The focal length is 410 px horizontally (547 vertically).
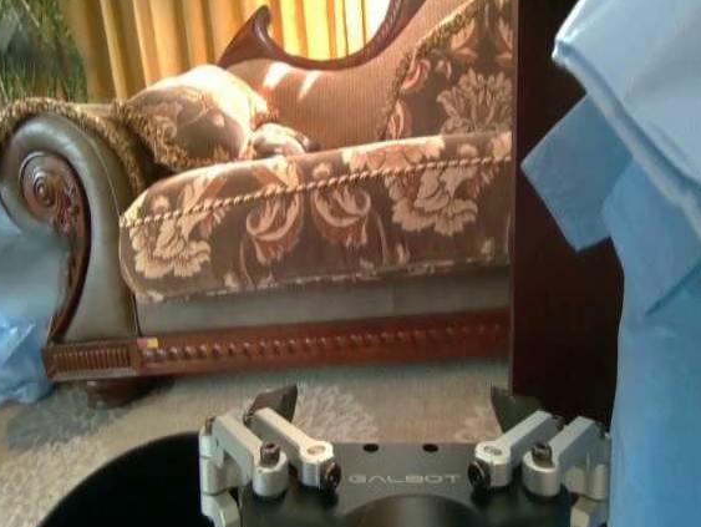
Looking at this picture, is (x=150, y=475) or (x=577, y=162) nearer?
(x=577, y=162)

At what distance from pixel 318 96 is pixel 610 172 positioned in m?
1.605

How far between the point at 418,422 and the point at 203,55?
229.0 cm

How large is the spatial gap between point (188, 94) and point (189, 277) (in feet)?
1.394

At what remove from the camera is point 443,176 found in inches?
34.40

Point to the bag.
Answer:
[677, 268]

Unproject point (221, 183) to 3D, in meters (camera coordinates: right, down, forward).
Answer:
(-0.299, -0.138, 0.951)

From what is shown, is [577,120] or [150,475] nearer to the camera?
[577,120]

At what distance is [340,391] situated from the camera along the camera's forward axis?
1.073 meters

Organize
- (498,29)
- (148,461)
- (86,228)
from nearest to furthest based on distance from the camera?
(148,461)
(86,228)
(498,29)

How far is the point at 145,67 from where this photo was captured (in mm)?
2588

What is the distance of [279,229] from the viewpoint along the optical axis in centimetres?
91.4

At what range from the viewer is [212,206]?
93.4cm

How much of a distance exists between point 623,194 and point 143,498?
0.574 meters

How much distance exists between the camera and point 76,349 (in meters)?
1.092

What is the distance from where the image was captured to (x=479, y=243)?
86.7cm

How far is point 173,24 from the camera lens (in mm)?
2547

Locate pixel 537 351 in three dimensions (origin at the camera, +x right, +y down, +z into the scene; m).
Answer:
(0.288, 0.102, 0.610)
